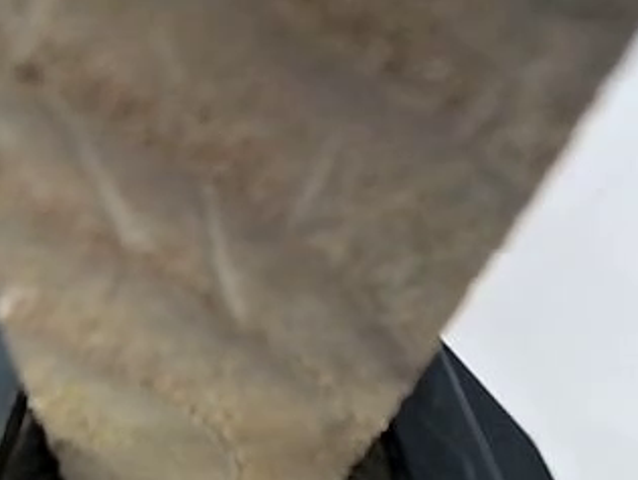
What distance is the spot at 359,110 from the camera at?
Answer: Around 49 millimeters.
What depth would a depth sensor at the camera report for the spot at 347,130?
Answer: About 50 millimeters from the camera.
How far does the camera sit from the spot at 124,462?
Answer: 66 millimeters or so.
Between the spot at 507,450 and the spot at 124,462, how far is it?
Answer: roughly 40 millimeters
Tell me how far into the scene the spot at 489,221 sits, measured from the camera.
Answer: 56 millimeters or so.
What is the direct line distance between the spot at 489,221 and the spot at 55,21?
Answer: They're about 39 millimeters apart.
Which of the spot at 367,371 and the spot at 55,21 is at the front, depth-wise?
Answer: It's the spot at 55,21.
